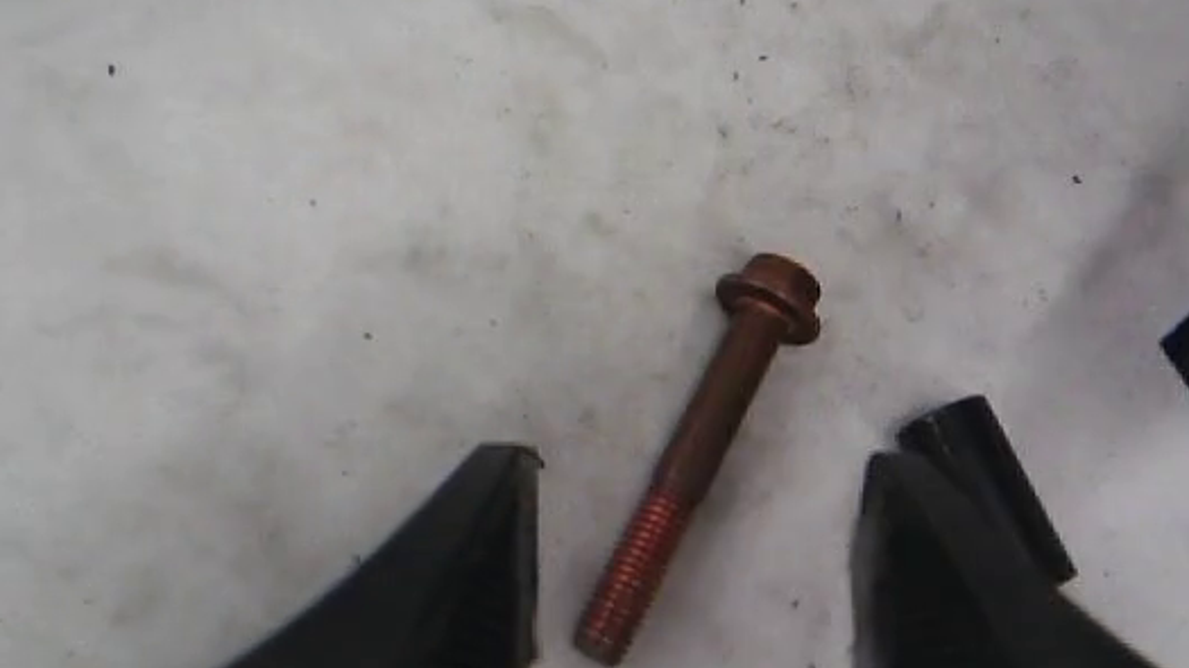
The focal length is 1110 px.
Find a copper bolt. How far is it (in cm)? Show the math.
Pixel: (768, 302)
Endpoints: (593, 658), (791, 261)
Apparent span = √((791 - 593)² + (658 - 261)²) = 444 px
True span ≈ 7.5 cm
Distance = focal length × true span / apparent span = 1110 × 7.5 / 444 = 18.8 cm
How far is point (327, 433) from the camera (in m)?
0.184
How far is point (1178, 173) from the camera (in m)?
0.257
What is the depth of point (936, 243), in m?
0.231
